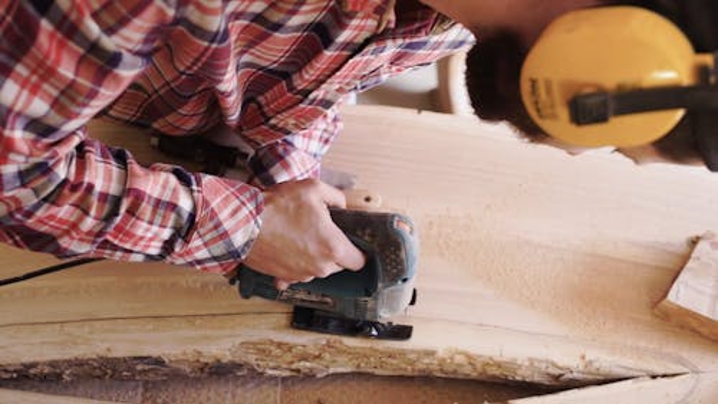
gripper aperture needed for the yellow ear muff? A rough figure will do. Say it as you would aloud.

Eight centimetres.

